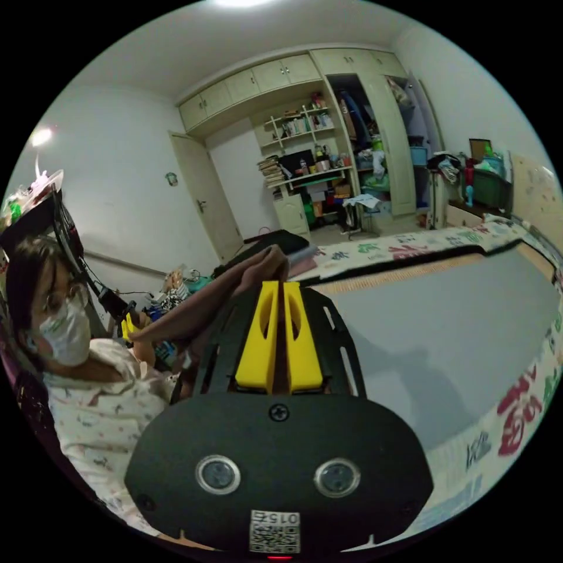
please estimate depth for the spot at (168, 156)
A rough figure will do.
Approx. 1.9 metres
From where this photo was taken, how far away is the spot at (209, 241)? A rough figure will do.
Approx. 3.1 metres
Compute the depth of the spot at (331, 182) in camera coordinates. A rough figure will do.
Approx. 2.9 metres
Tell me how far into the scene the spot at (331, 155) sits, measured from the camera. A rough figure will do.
Approx. 2.6 metres
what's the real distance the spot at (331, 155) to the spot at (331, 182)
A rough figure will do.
Approx. 0.6 metres
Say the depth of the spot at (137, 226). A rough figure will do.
Approx. 1.6 metres
